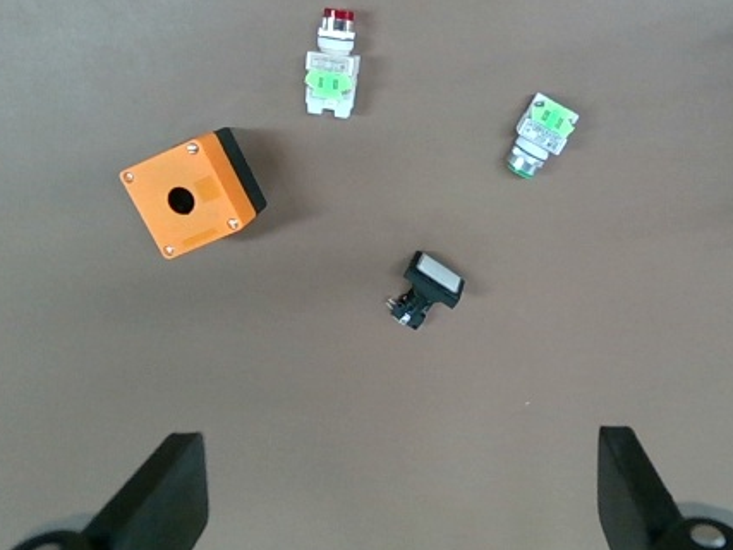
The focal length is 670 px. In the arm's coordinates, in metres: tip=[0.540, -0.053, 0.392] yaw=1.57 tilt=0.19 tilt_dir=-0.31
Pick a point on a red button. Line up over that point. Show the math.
Red button: at (335, 62)
Where the gripper would land: (463, 140)
Gap right in the picture ~ -0.097 m
Gap up in the picture ~ 0.066 m
Picture right, in the arm's axes = (cos(yaw), sin(yaw)) = (cos(1.57), sin(1.57)) = (0.001, 1.000)
Picture up, in the arm's axes = (-sin(yaw), cos(yaw)) = (-1.000, 0.001)
Move = gap right * picture right + gap up * picture up = -0.097 * (0.001, 1.000) + 0.066 * (-1.000, 0.001) = (-0.066, -0.097) m
Goal = tip + move = (0.540, -0.053) + (-0.066, -0.097) = (0.474, -0.150) m
Length of the move = sqrt((-0.066)**2 + (-0.097)**2) = 0.117 m
Lined up already (within 0.02 m)? 0.117 >= 0.02, so no
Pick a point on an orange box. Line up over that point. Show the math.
Orange box: at (194, 196)
Where the gripper would land: (463, 140)
Gap right in the picture ~ -0.202 m
Gap up in the picture ~ -0.028 m
Picture right, in the arm's axes = (cos(yaw), sin(yaw)) = (cos(1.57), sin(1.57)) = (0.001, 1.000)
Picture up, in the arm's axes = (-sin(yaw), cos(yaw)) = (-1.000, 0.001)
Move = gap right * picture right + gap up * picture up = -0.202 * (0.001, 1.000) + (-0.028) * (-1.000, 0.001) = (0.028, -0.202) m
Goal = tip + move = (0.540, -0.053) + (0.028, -0.202) = (0.568, -0.255) m
Length of the move = sqrt(0.028**2 + (-0.202)**2) = 0.204 m
Lined up already (within 0.02 m)? 0.204 >= 0.02, so no
